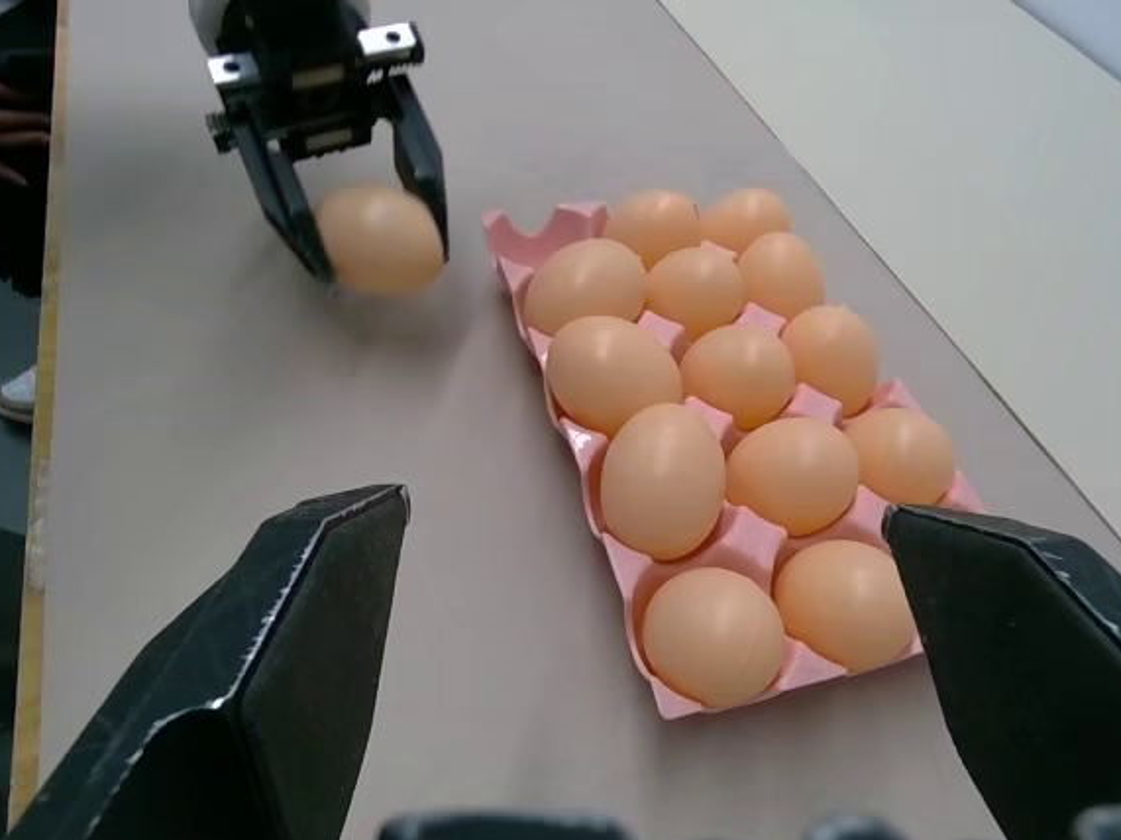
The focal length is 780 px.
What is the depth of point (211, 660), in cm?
6.0
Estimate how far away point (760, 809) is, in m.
0.22
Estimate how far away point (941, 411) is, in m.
0.34
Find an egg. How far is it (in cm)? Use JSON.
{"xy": [660, 491], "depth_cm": 23.2}
